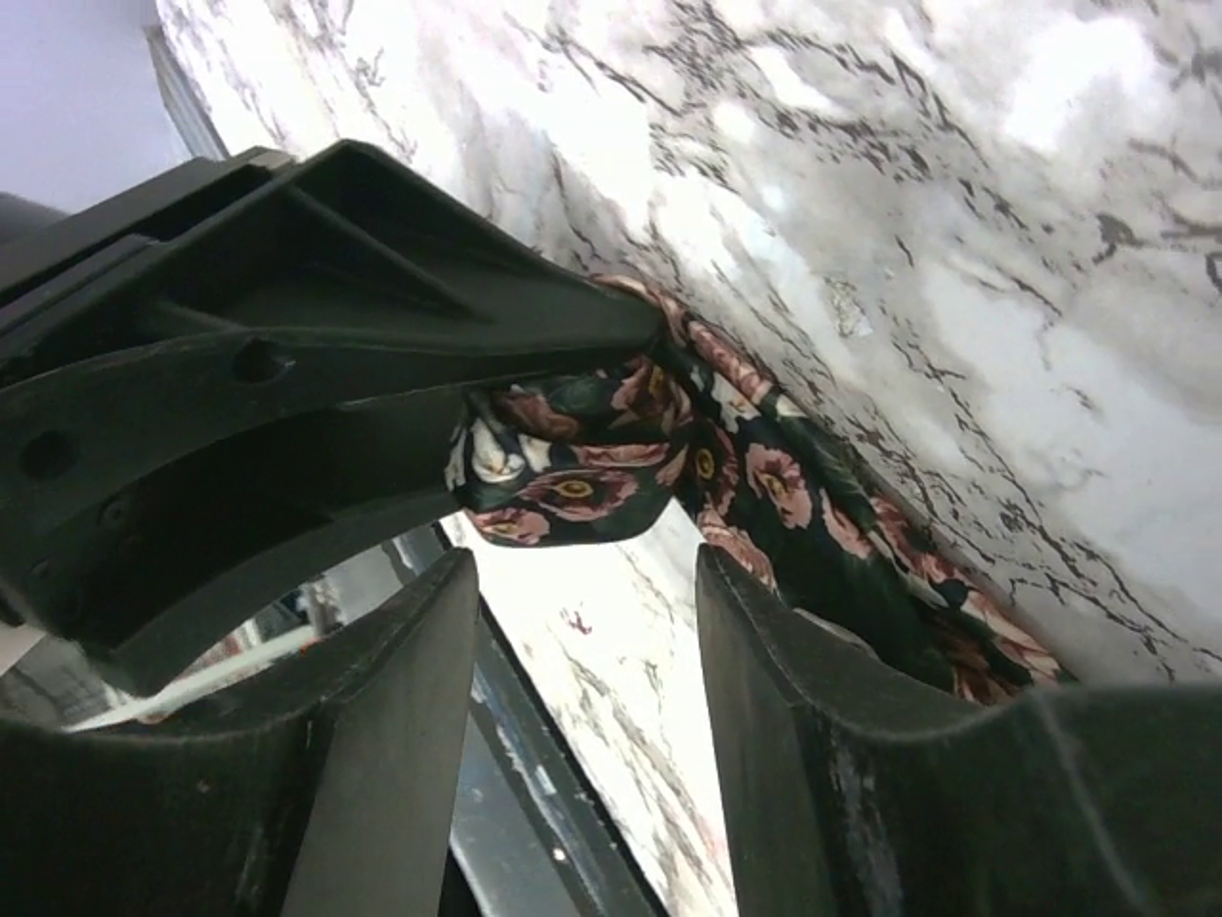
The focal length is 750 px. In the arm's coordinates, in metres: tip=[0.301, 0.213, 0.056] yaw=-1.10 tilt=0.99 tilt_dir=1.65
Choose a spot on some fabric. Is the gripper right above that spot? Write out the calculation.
Fabric: at (566, 459)
Spot straight below the gripper: (722, 499)
Gap right in the picture ≈ -0.012 m
Gap up in the picture ≈ 0.017 m
Picture right, in the arm's axes = (cos(yaw), sin(yaw)) = (cos(-1.10), sin(-1.10)) = (0.454, -0.891)
Picture up, in the arm's axes = (-sin(yaw), cos(yaw)) = (0.891, 0.454)
Move = gap right × picture right + gap up × picture up = -0.012 × (0.454, -0.891) + 0.017 × (0.891, 0.454) = (0.010, 0.018) m
New position = tip + move = (0.301, 0.213) + (0.010, 0.018) = (0.311, 0.231) m
Length of the move = √(0.010² + 0.018²) = 0.021 m
Lined up (within 0.02 m)? 0.021 ≥ 0.02, so no
